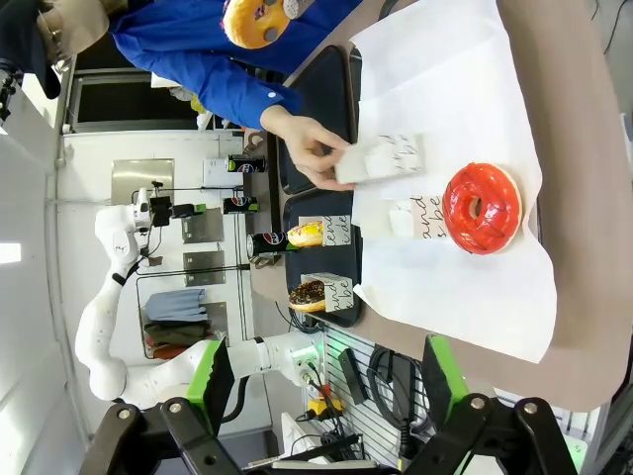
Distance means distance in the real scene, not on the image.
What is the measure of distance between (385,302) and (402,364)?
1.052 ft

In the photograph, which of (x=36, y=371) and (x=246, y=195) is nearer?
(x=246, y=195)

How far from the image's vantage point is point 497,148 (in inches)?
12.84

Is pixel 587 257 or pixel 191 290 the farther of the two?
pixel 191 290

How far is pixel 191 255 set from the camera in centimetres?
457.0

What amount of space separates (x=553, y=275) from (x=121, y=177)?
494.8 cm

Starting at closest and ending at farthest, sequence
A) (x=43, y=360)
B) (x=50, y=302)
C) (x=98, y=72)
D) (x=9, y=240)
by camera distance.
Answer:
1. (x=9, y=240)
2. (x=43, y=360)
3. (x=50, y=302)
4. (x=98, y=72)

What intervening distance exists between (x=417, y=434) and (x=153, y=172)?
463.0 centimetres

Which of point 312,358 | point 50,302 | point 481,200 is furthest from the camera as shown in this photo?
point 50,302

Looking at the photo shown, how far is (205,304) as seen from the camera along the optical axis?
461.2 centimetres

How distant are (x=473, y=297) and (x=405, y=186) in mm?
172

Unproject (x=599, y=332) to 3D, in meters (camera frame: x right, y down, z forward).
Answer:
(0.254, 0.079, 0.243)

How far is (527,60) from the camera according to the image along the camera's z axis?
0.933 ft

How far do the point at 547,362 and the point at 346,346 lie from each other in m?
0.72

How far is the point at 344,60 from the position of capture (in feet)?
1.97

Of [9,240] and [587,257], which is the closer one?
[587,257]

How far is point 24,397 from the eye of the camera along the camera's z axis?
255.1 cm

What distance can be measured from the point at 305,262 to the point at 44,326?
13.696 feet

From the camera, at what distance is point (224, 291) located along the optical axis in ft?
15.48

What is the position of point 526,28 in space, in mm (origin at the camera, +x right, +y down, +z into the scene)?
(214, -221, 274)

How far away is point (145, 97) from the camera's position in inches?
172.04

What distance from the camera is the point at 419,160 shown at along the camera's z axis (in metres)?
0.43

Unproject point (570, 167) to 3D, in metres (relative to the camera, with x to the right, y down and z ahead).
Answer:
(0.231, -0.070, 0.264)
